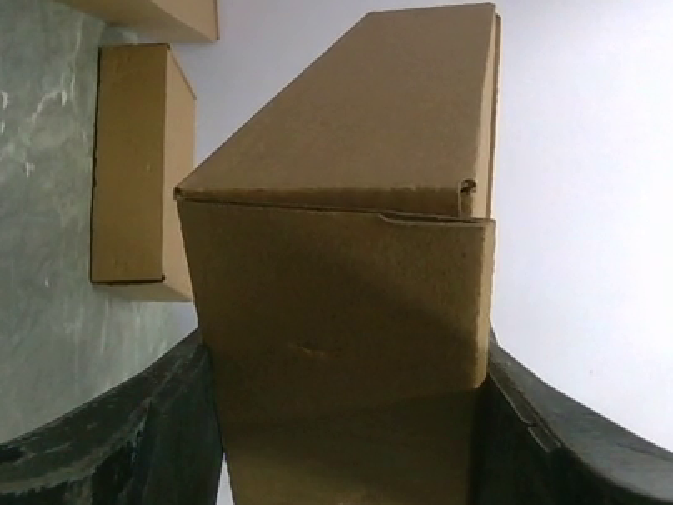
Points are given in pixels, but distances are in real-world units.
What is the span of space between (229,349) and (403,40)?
118 mm

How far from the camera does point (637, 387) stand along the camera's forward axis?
2.456ft

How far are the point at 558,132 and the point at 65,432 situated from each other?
668mm

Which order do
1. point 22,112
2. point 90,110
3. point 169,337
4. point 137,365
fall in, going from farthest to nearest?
point 169,337, point 137,365, point 90,110, point 22,112

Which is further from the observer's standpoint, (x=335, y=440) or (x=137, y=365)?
(x=137, y=365)

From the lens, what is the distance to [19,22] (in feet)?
1.208

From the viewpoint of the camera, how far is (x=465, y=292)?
104mm

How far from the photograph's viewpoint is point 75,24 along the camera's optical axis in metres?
0.448

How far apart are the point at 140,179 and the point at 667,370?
0.621 m

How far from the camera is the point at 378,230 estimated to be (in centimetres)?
10.2

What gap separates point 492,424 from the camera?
11.2cm

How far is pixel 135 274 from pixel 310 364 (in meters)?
0.365

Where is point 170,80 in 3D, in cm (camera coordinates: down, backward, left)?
(-12.9, -49.6, 12.5)

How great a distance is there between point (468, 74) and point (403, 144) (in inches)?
1.99

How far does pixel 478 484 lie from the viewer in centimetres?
12.4

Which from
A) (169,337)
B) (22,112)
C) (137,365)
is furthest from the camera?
(169,337)

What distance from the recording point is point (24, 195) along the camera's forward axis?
367 millimetres

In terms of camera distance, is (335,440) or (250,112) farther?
(250,112)

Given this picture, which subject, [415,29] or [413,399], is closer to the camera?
[413,399]

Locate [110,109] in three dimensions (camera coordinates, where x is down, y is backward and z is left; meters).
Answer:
(-0.104, -0.480, 0.164)

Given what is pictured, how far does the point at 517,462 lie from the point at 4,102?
1.128 feet

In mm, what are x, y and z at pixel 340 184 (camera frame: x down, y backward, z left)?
(-11, -102, -1)

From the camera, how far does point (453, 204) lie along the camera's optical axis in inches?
3.86
